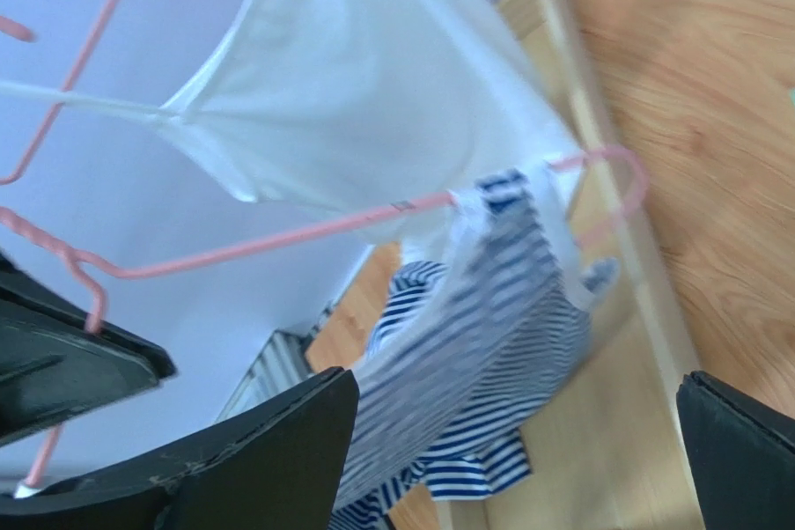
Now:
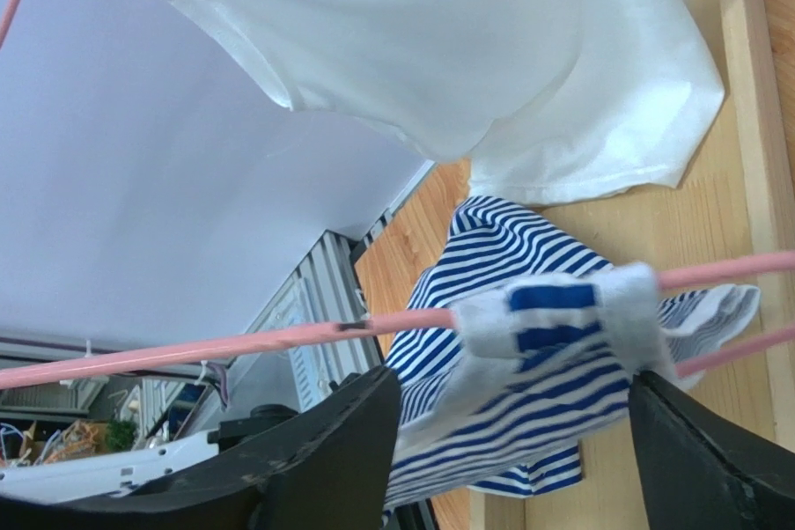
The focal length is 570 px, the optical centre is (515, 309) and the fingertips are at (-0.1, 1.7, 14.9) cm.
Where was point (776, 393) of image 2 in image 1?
[658, 356]
